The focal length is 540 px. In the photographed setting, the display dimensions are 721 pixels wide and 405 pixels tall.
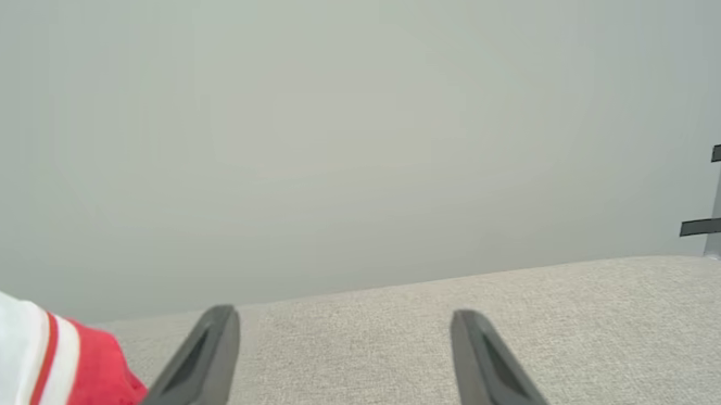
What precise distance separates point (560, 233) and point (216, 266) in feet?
1.45

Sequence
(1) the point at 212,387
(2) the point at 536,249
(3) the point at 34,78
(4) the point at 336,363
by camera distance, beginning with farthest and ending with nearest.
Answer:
1. (2) the point at 536,249
2. (3) the point at 34,78
3. (4) the point at 336,363
4. (1) the point at 212,387

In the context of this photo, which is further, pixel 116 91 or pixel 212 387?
pixel 116 91

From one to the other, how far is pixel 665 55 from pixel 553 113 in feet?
0.42

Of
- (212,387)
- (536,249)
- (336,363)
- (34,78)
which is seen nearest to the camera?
(212,387)

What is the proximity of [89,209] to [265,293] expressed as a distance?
0.25 metres

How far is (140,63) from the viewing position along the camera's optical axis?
0.60m

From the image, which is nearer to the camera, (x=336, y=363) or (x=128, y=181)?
(x=336, y=363)

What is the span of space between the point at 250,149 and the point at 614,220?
0.46 m

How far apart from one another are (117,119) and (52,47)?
0.10 meters

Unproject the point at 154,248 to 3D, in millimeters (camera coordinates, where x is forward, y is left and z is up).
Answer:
(676, 268, -59)

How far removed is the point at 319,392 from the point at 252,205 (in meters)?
0.37

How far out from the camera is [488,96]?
63.0cm

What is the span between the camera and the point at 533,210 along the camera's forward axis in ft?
2.22

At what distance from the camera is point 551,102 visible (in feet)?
2.08

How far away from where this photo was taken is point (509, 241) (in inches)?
27.12

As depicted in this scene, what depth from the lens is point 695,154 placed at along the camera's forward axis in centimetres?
66.5

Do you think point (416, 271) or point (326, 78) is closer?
point (326, 78)

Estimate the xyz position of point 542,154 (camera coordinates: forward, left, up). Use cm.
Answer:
(65.4, -21.3, 5.4)

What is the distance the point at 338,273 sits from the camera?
694mm

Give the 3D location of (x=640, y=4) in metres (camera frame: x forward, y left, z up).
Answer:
(0.606, -0.294, 0.207)

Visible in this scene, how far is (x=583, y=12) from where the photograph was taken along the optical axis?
23.86 inches

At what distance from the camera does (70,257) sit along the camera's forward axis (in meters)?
0.68
